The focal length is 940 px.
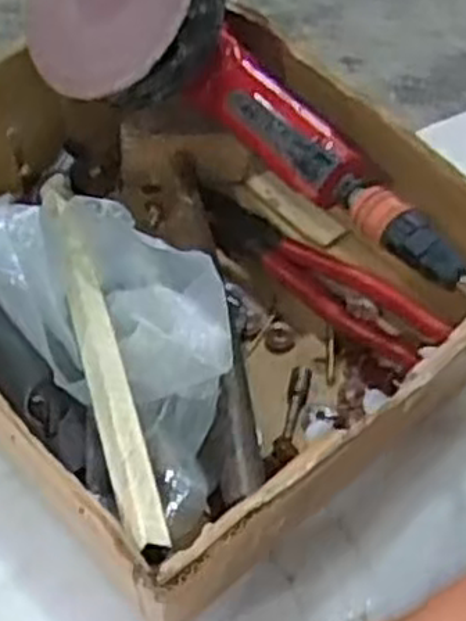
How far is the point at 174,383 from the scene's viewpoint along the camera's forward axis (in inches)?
19.34

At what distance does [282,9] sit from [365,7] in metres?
0.160

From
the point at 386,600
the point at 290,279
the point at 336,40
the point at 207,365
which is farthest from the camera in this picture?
the point at 336,40

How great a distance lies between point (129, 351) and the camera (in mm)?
524

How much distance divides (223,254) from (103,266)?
99mm

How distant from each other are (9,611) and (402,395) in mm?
247

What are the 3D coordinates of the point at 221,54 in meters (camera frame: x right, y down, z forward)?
(-0.007, -0.155, 0.586)

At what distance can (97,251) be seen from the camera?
0.553 meters

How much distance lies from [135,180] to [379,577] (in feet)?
1.000

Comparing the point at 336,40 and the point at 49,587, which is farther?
the point at 336,40

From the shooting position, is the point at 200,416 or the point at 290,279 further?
the point at 290,279

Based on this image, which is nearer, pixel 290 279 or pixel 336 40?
pixel 290 279

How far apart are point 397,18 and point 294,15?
0.621ft

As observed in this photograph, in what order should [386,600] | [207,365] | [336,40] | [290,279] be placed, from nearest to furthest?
1. [207,365]
2. [386,600]
3. [290,279]
4. [336,40]

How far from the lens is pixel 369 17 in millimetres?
1766

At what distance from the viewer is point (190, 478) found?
1.629 feet

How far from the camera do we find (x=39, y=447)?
44.0 centimetres

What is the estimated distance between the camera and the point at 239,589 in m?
0.523

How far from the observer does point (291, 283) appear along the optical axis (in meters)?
0.613

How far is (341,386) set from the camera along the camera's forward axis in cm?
58.3

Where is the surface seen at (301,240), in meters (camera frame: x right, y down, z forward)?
(0.047, -0.047, 0.642)

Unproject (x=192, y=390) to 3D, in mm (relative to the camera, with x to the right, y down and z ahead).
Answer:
(-21, 42, 486)

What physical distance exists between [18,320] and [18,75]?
158 millimetres
